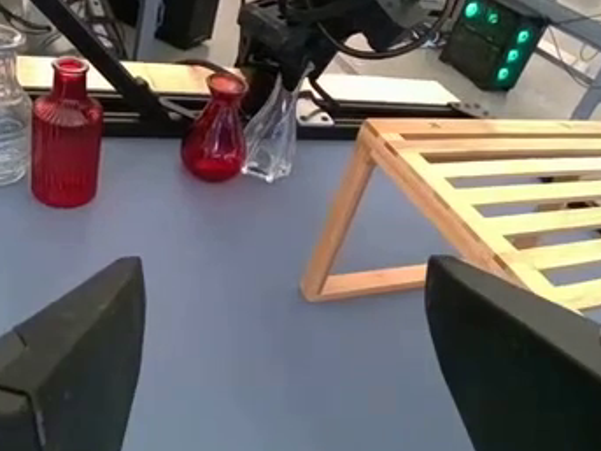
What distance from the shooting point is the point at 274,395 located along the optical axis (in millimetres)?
409

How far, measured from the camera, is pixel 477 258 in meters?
0.325

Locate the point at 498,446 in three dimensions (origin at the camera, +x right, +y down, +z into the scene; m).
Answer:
(0.029, 0.032, 0.090)

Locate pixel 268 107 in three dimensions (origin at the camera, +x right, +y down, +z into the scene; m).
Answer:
(-0.034, -0.122, 0.584)

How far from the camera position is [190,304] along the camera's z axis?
44.7 centimetres

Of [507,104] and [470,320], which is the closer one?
[470,320]

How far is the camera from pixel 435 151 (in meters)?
0.387

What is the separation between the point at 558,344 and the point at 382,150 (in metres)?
0.317

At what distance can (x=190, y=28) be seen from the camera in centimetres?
238.0

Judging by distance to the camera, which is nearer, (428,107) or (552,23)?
(428,107)

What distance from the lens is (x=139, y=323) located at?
0.099 meters

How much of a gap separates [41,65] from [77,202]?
241mm

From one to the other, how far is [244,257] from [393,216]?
194mm

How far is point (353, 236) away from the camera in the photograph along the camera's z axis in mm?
581

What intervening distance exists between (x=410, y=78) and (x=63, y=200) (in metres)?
2.711

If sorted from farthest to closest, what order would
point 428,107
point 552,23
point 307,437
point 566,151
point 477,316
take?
point 552,23
point 428,107
point 566,151
point 307,437
point 477,316

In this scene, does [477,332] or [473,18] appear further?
[473,18]

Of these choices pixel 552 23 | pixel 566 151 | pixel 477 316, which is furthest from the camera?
pixel 552 23

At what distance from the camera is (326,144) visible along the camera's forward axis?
71.2 cm

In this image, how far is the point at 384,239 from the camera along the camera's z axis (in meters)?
0.592

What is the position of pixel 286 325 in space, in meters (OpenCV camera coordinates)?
(-0.013, 0.079, 0.463)

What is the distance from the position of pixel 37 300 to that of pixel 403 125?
11.57 inches

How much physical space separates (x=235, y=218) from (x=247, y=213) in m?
0.018
